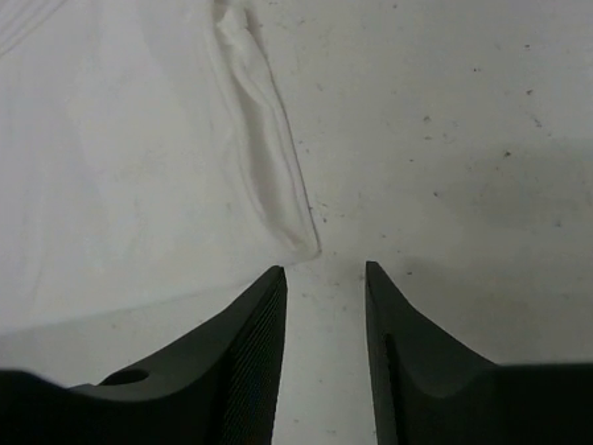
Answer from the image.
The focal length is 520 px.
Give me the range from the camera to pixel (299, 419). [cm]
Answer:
21.2
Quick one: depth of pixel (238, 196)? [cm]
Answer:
21.5
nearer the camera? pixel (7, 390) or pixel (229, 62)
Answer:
pixel (7, 390)
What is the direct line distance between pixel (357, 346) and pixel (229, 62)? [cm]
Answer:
12.0
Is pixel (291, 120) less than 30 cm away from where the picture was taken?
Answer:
yes
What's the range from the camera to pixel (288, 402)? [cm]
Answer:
21.4
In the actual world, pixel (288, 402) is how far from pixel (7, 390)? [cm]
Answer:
19.0
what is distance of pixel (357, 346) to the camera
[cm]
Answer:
18.7
